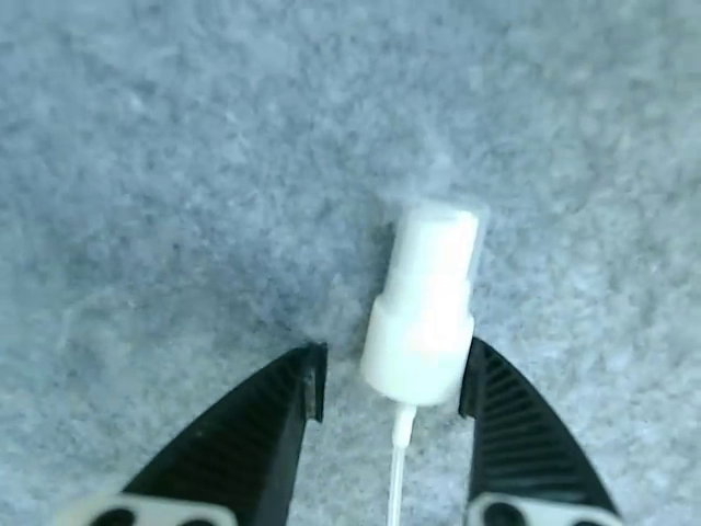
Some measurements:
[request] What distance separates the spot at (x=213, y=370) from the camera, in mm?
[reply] 121 mm
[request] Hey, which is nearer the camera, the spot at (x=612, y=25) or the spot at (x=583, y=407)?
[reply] the spot at (x=612, y=25)
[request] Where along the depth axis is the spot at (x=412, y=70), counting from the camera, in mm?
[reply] 97 mm
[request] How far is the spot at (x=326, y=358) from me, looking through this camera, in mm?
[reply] 120 mm
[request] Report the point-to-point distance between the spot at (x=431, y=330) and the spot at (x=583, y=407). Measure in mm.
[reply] 51 mm
